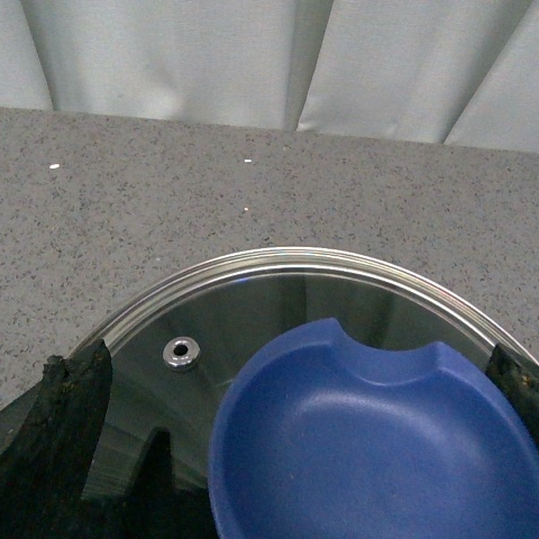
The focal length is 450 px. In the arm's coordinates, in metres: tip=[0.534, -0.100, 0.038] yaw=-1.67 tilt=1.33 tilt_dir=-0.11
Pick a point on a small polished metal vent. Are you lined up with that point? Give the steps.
Small polished metal vent: pixel (180, 353)
Where the gripper would land if lowered straight down: (299, 357)
Gap right in the image ~ -0.034 m
Gap up in the image ~ 0.039 m
Image right, in the arm's axes = (cos(yaw), sin(yaw)) = (cos(-1.67), sin(-1.67)) = (-0.099, -0.995)
Image up, in the arm's axes = (-sin(yaw), cos(yaw)) = (0.995, -0.099)
Move = gap right * image right + gap up * image up = -0.034 * (-0.099, -0.995) + 0.039 * (0.995, -0.099) = (0.042, 0.030) m
Target = tip + move = (0.534, -0.100) + (0.042, 0.030) = (0.576, -0.070) m
Length of the move = sqrt(0.042**2 + 0.030**2) = 0.052 m
Lined up (within 0.02 m)? 0.052 >= 0.02, so no
